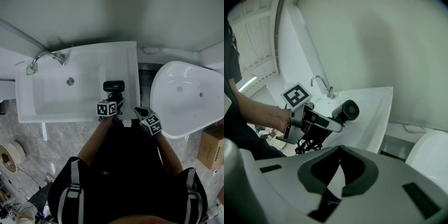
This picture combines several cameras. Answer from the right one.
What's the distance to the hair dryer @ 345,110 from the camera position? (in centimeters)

About 20.4 centimeters

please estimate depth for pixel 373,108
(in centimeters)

About 30.1 centimeters

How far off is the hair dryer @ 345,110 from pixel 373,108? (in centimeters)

About 18.8 centimeters

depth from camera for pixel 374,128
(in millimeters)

About 196 millimeters

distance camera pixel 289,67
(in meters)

About 1.110 meters

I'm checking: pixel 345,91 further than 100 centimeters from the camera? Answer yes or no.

No

